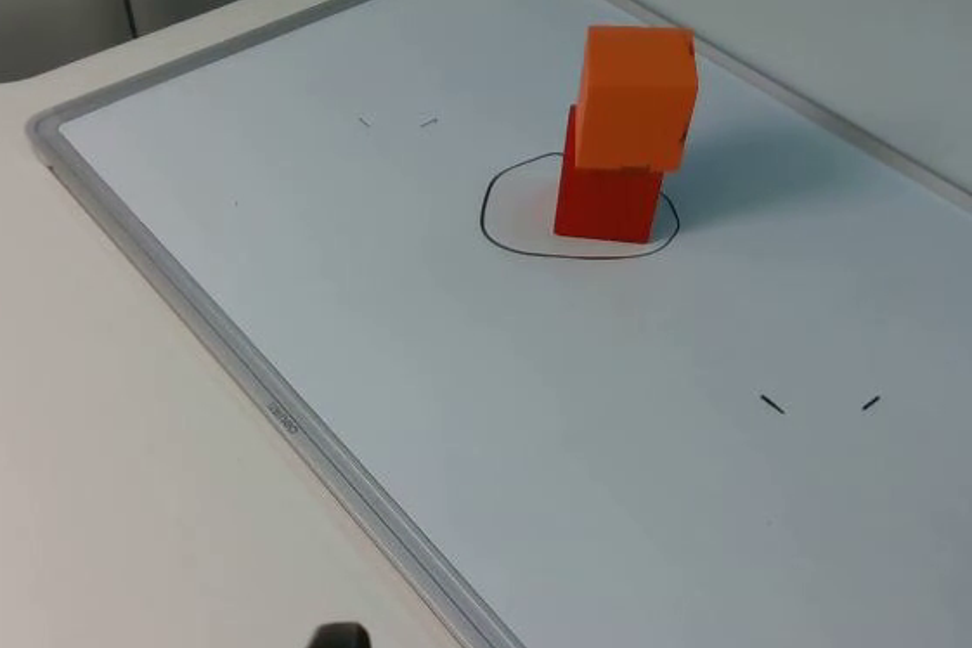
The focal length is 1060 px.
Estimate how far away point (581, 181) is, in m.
0.540
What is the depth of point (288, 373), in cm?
51.8
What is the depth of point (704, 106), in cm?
65.5
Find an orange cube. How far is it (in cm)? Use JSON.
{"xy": [638, 87], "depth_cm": 49.1}
